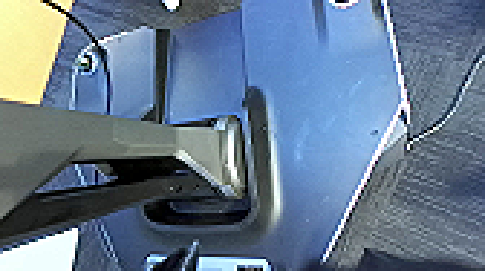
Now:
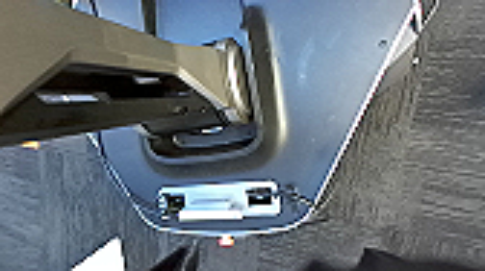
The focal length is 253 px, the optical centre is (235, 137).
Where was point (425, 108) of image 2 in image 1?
[406, 187]
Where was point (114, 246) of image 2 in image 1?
[72, 240]
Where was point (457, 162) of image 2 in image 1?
[426, 247]
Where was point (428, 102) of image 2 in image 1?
[411, 182]
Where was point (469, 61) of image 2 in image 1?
[454, 154]
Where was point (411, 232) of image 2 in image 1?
out of view
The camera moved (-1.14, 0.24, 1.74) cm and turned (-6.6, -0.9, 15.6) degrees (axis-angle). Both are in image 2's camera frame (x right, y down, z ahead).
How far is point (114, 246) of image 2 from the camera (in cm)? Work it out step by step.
Same point in image 1: (72, 240)
Lens distortion: small
Corrected for the turn = (72, 240) rotated by (6.6, 0.9, -15.6) degrees = (113, 244)
Disparity in y = 244 - 246 = -2 px, too small to triangulate
Depth by eye ≈ 87.2 cm
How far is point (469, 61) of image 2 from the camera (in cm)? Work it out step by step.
Same point in image 1: (454, 154)
Lens distortion: small
Corrected for the turn = (454, 154) rotated by (6.6, 0.9, -15.6) degrees = (456, 64)
Disparity in x = 456 - 469 = -13 px
Pixels from centre = 456 - 235 = 221 px
Depth = (focal length × move right - pixels from centre × move ahead) / disparity = (253 × (-1.14) - 221 × 1.74) / (-13) = (-288.42 - 384.54) / (-13) = -672.96 / (-13) = 51.8 cm
